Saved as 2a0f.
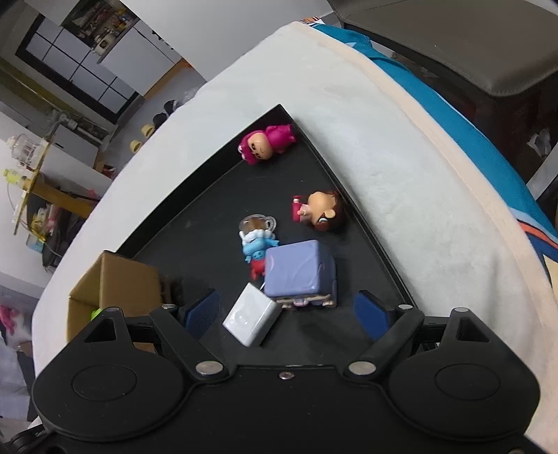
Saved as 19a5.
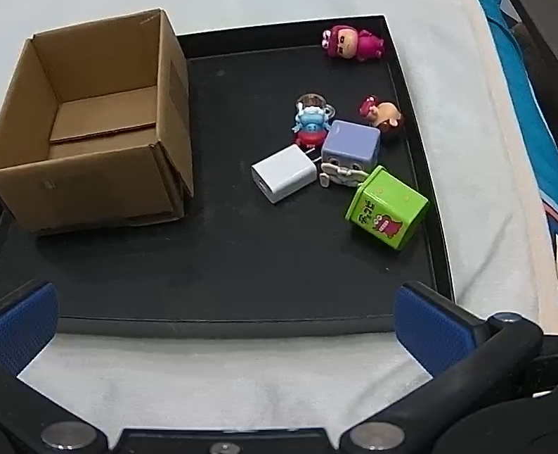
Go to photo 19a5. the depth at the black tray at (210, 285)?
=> Maybe 411 millimetres.
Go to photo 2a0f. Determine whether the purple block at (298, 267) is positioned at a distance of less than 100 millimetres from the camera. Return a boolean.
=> False
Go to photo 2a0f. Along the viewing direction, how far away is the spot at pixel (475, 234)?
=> Approximately 152 millimetres.
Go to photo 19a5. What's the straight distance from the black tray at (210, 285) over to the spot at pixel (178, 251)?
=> Approximately 43 millimetres.
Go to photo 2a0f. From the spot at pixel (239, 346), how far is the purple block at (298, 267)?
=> ~106 millimetres
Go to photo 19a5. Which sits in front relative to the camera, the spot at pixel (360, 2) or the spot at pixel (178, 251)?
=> The spot at pixel (178, 251) is closer.
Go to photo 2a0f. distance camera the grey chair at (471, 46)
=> Its depth is about 222 millimetres.
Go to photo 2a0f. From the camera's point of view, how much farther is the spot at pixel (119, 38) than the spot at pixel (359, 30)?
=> 1049 millimetres behind.
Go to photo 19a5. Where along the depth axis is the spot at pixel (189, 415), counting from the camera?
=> I'd estimate 361 millimetres.
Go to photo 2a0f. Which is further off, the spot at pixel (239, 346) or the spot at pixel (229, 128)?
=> The spot at pixel (229, 128), it's more distant.
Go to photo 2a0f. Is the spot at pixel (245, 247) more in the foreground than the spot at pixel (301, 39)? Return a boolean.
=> True
